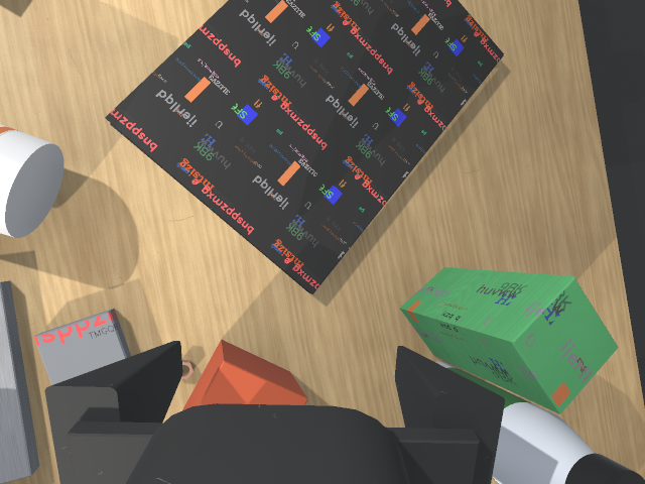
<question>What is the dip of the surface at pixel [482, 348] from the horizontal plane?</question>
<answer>90°.</answer>
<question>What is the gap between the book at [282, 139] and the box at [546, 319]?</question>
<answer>0.057 meters.</answer>
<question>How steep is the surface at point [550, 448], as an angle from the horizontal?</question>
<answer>71°.</answer>
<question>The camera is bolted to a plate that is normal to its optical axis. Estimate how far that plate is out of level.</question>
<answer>16°.</answer>
